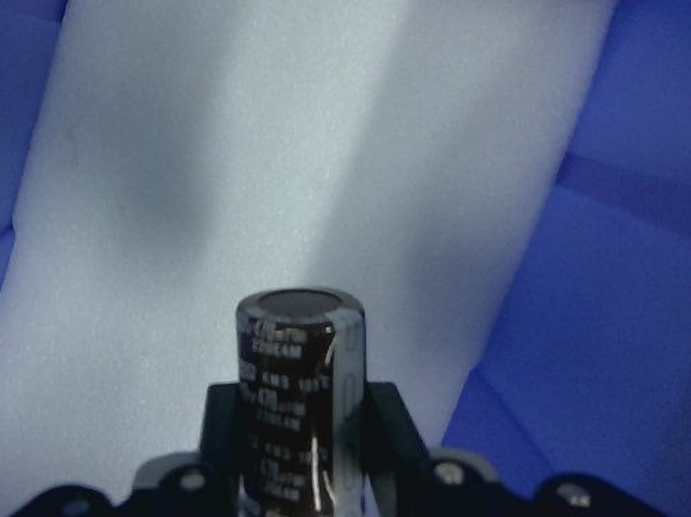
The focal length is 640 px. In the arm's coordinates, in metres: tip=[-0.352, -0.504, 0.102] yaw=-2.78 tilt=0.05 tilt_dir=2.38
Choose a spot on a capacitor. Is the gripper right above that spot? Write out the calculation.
Capacitor: at (300, 358)
Spot straight below the gripper: (301, 421)
Offset right in the picture: about -0.003 m
Offset up in the picture: about 0.027 m
Picture right, in the arm's axes = (cos(yaw), sin(yaw)) = (cos(-2.78), sin(-2.78)) = (-0.935, -0.354)
Picture up, in the arm's axes = (-sin(yaw), cos(yaw)) = (0.354, -0.935)
Move = offset right * picture right + offset up * picture up = -0.003 * (-0.935, -0.354) + 0.027 * (0.354, -0.935) = (0.012, -0.024) m
Target = tip + move = (-0.352, -0.504) + (0.012, -0.024) = (-0.340, -0.528) m
Length of the move = sqrt(0.012^2 + (-0.024)^2) = 0.027 m
Lined up (within 0.02 m)? 0.027 >= 0.02, so no
